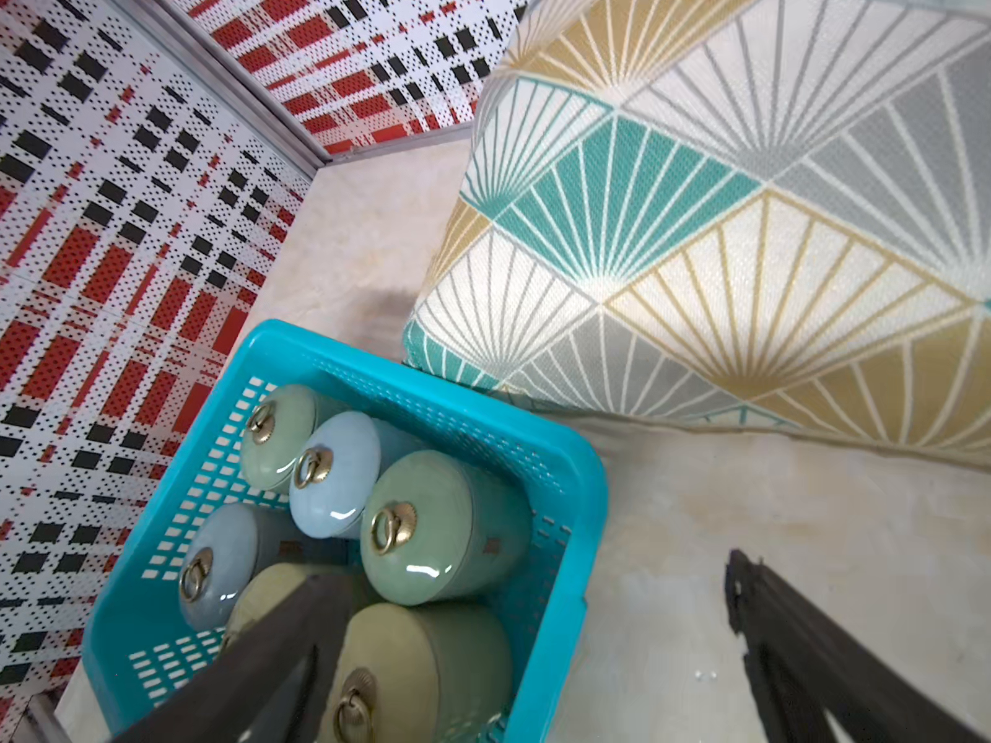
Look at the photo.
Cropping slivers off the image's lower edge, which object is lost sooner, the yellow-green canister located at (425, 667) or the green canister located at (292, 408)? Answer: the yellow-green canister
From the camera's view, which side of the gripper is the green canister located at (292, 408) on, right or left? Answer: left
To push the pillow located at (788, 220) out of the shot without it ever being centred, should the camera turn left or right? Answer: left
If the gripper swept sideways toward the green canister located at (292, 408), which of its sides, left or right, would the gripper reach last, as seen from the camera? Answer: left
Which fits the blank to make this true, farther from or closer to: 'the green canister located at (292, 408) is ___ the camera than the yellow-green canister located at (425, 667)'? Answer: farther from
